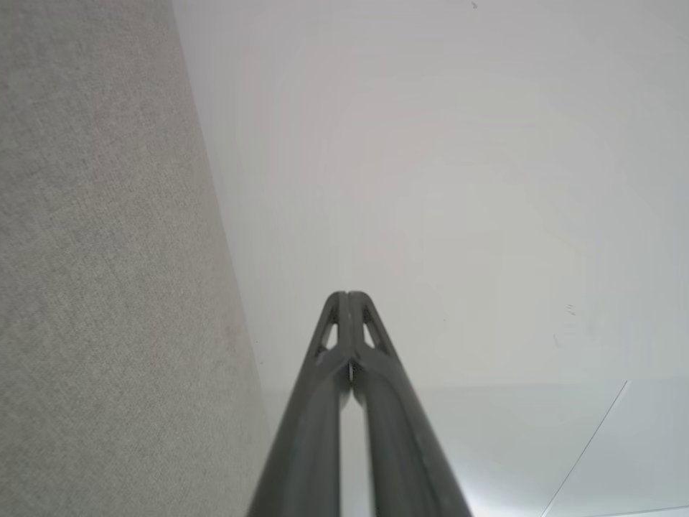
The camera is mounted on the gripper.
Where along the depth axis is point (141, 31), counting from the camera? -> 10.0 inches
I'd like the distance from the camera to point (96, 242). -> 8.0 inches
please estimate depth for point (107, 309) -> 8.3 inches
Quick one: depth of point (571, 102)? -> 18.5 inches
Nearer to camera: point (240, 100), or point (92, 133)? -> point (92, 133)
